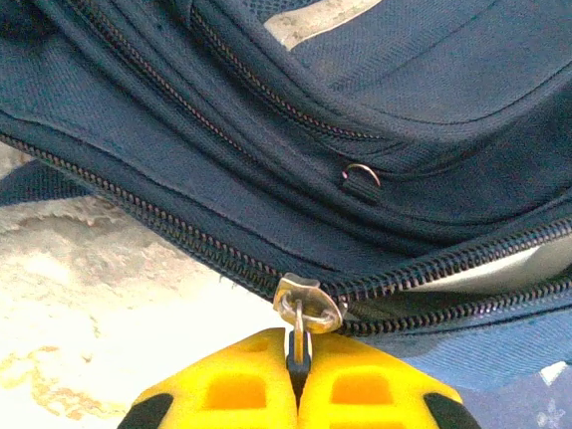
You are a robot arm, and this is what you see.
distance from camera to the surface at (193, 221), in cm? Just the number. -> 10.2
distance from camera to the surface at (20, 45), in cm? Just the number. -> 11.1
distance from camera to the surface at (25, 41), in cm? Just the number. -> 11.2
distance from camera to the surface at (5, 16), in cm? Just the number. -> 11.3
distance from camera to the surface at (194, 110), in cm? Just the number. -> 11.2
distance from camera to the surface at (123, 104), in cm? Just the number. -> 11.1
